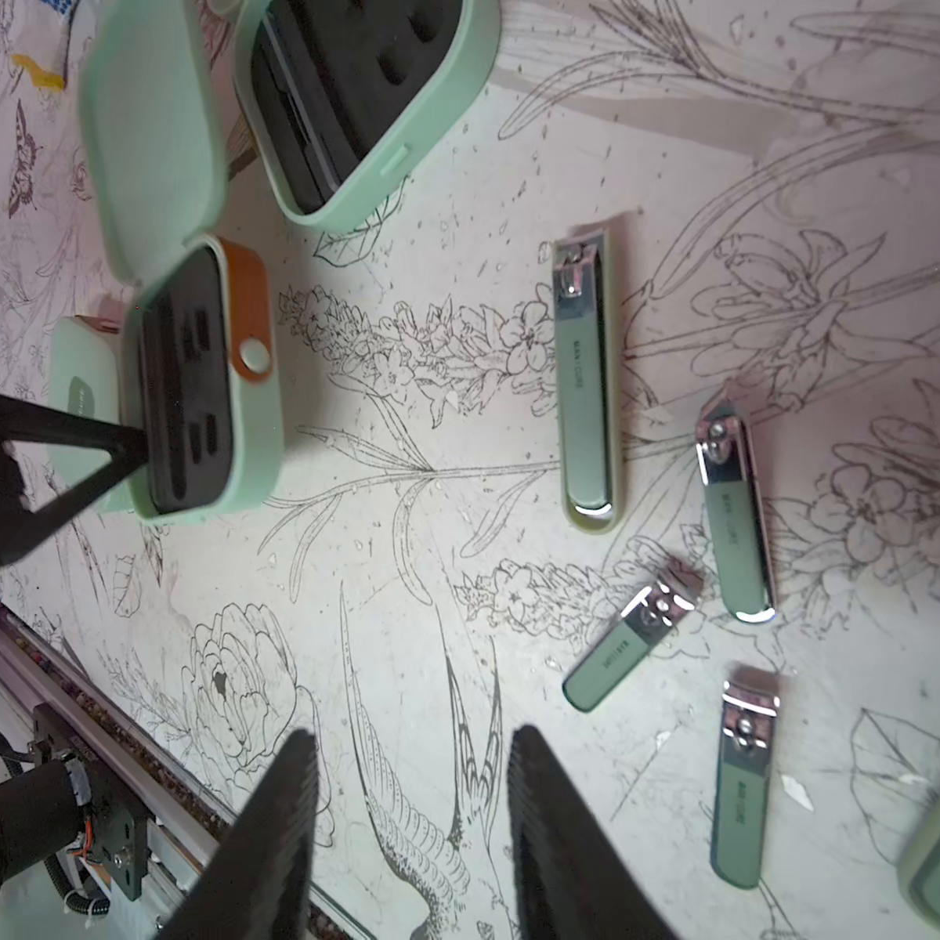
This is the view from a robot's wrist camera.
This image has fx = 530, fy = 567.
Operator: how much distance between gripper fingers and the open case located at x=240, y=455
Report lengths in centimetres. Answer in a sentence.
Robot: I'd put it at 13.7 cm.
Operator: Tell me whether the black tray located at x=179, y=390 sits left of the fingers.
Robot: Yes
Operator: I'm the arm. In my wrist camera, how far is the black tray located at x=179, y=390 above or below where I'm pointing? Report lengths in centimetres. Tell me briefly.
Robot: 0.8 cm up in the wrist view.
